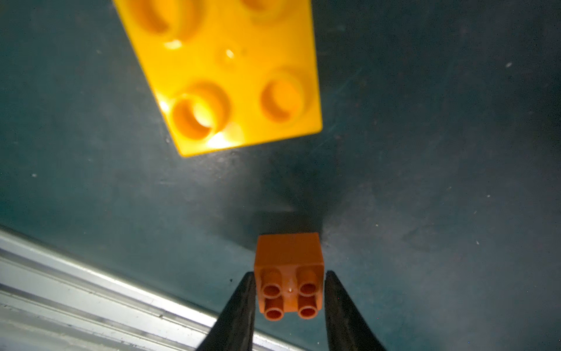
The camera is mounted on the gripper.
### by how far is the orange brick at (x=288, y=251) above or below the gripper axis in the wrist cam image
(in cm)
Up by 1.5 centimeters

